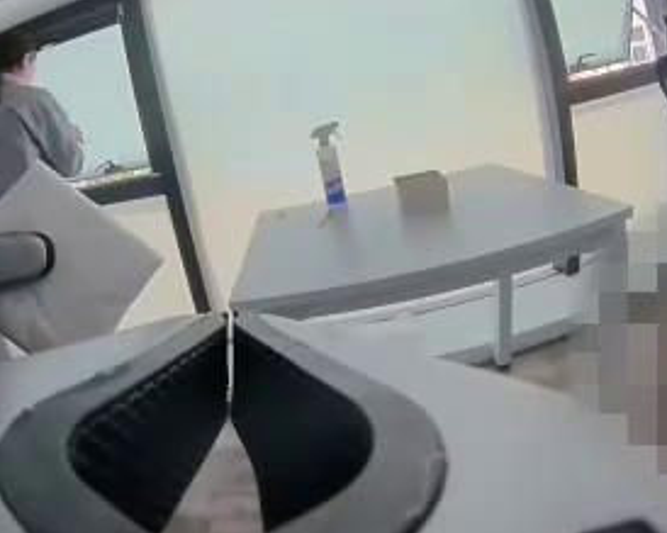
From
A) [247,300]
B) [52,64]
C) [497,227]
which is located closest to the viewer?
[247,300]

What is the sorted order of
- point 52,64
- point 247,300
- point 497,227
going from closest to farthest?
point 247,300, point 497,227, point 52,64

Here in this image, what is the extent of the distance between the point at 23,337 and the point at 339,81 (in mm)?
1428

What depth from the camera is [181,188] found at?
1371mm

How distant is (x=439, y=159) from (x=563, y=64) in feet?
2.16

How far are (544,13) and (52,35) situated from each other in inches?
84.11

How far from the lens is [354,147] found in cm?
145.3

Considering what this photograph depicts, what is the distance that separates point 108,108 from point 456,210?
1.42m

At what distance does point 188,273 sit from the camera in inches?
59.34

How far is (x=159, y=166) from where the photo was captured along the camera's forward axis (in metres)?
1.32

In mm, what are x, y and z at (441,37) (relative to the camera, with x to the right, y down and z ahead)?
(486, -878, 1314)

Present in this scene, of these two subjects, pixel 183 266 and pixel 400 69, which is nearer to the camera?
pixel 400 69

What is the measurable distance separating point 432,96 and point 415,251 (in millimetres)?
965

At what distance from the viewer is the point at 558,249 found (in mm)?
672

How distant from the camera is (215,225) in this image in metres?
1.53

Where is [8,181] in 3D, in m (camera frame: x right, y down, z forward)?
(-0.923, -0.183, 0.784)

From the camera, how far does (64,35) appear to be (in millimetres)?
1078

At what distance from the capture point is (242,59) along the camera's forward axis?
1.27 metres

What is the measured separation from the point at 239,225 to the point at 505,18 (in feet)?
4.72

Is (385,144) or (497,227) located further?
(385,144)

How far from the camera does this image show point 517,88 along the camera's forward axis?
1.42 metres

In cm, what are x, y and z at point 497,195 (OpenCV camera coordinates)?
(40.9, -15.4, 90.8)
